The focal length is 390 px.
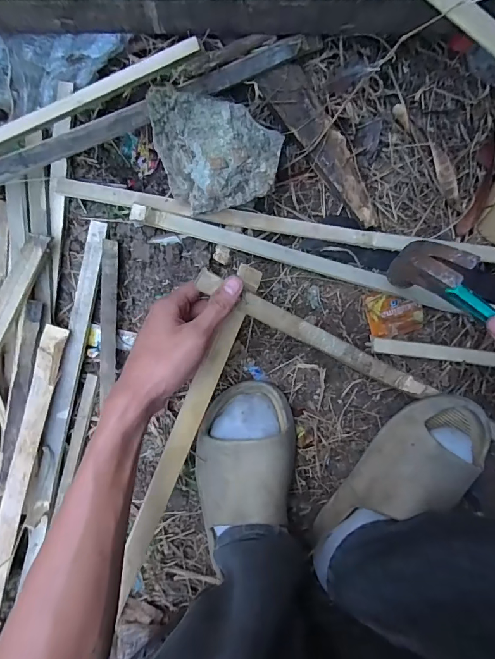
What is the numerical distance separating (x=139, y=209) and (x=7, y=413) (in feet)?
0.890

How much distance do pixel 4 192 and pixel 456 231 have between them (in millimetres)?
494

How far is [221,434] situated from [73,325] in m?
0.202

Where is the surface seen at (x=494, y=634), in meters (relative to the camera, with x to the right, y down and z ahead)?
(0.173, 0.213, 0.274)

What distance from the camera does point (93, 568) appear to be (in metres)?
0.276

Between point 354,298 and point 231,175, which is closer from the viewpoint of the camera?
point 231,175

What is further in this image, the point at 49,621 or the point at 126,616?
the point at 126,616

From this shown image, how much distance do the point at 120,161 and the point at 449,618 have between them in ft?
1.687

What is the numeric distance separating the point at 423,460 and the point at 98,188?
43.7cm

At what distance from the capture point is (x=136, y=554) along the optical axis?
1.325 feet

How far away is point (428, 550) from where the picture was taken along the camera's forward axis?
344mm

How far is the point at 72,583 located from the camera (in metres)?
0.268

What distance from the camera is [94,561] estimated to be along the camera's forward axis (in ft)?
0.909

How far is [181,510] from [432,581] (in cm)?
29.2

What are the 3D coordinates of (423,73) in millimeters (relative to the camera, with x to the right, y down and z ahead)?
(188, -275, 420)

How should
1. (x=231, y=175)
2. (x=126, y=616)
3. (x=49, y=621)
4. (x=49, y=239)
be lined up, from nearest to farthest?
(x=49, y=621) < (x=231, y=175) < (x=49, y=239) < (x=126, y=616)

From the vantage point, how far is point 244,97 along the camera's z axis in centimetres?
39.4

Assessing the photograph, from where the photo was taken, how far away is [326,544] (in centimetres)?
46.3

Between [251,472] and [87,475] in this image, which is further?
[251,472]

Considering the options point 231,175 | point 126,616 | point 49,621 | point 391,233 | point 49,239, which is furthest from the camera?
point 126,616

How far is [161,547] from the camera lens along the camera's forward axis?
0.511 metres

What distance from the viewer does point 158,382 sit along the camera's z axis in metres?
0.316

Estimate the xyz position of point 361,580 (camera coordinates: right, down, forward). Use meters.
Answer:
(0.114, 0.252, 0.393)
